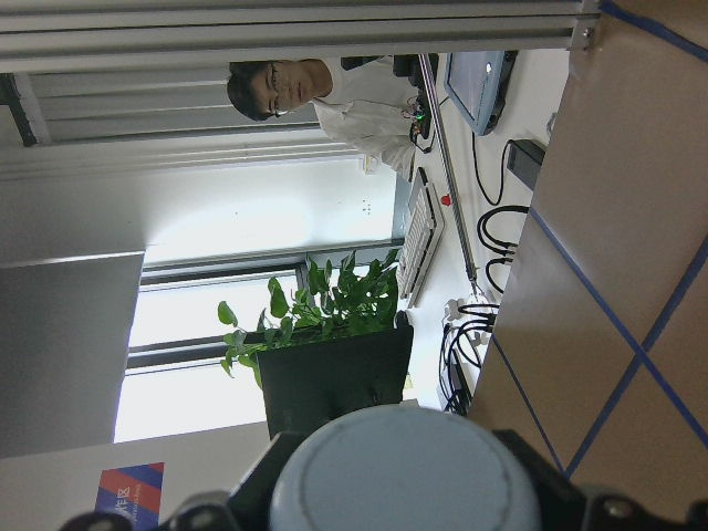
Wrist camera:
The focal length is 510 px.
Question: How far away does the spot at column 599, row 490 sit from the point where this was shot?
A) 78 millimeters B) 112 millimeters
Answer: B)

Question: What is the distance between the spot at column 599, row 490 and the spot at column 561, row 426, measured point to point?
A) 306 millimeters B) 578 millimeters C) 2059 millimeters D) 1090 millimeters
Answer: B)

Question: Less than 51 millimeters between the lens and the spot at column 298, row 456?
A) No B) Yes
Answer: A)

